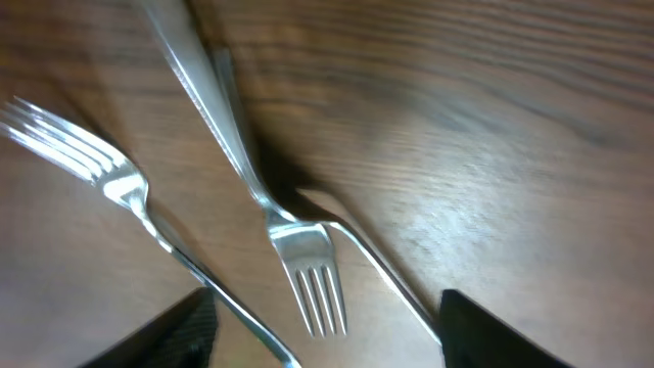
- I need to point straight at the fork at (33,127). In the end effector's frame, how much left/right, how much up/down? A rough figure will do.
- Left 12 centimetres; up 4 centimetres
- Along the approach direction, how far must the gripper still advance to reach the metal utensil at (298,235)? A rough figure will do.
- 5 centimetres
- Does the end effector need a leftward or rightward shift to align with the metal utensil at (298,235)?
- Left
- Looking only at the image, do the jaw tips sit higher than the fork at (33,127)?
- No
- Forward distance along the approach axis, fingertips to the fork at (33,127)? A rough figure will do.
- 6 centimetres
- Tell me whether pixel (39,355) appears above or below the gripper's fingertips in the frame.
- Below
